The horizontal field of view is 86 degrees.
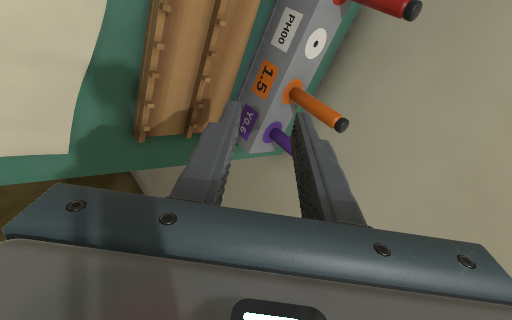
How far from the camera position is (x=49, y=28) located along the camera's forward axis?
0.17m

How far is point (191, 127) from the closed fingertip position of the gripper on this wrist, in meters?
0.11

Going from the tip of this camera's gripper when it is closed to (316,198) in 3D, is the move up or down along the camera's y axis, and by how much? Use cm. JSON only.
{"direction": "down", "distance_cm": 4.5}

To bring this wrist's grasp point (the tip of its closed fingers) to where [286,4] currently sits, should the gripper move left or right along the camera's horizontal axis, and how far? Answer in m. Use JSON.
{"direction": "right", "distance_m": 0.021}

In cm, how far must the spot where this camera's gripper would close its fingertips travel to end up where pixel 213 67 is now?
9.8

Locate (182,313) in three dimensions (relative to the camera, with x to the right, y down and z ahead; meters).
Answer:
(-0.014, 0.029, 0.051)

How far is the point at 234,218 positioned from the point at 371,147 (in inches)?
13.71

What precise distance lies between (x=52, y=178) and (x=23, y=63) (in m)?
0.10

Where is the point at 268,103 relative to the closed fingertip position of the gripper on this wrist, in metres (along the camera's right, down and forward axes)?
(0.005, -0.031, 0.082)

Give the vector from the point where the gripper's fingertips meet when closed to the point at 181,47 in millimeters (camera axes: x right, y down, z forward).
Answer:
(-71, -67, 26)

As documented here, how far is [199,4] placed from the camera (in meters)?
0.22

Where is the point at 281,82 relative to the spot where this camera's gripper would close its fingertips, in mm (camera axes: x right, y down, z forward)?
(18, -49, 68)

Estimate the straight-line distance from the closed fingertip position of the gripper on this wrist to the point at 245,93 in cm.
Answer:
11.6

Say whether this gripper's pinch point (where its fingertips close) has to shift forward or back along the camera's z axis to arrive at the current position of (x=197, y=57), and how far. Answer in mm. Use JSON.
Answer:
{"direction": "forward", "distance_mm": 41}

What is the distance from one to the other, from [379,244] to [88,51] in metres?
0.22

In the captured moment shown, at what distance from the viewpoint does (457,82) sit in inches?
12.16

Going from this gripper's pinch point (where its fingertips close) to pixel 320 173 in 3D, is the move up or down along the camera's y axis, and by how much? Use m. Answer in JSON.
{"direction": "down", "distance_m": 0.035}

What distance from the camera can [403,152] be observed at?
353 mm

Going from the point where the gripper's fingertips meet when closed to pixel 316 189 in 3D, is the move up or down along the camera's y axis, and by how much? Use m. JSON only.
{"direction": "down", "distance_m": 0.041}

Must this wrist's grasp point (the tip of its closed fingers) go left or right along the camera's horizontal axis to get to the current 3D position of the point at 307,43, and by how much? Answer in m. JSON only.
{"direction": "right", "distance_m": 0.042}
